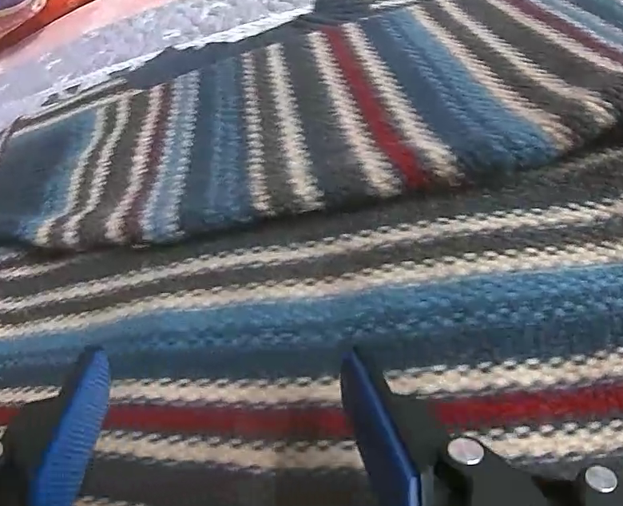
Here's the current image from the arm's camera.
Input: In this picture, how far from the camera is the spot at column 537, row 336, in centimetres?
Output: 13.7 cm
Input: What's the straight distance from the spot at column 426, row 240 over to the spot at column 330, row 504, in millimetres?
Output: 94 mm
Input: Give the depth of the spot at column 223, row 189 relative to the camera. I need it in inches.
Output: 8.3 in
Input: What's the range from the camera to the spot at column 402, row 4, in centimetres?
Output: 28.6 cm
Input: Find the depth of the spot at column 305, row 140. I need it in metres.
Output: 0.218 m
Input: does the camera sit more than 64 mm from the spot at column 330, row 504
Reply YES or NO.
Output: YES
